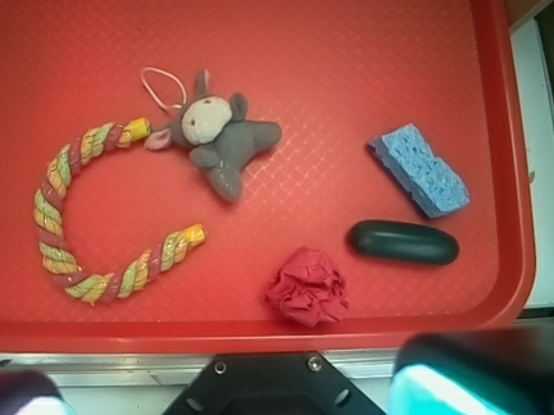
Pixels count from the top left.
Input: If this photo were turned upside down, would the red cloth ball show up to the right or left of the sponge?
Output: Right.
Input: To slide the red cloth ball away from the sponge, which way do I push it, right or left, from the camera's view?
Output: Left.
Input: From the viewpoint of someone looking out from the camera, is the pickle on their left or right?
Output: Right.
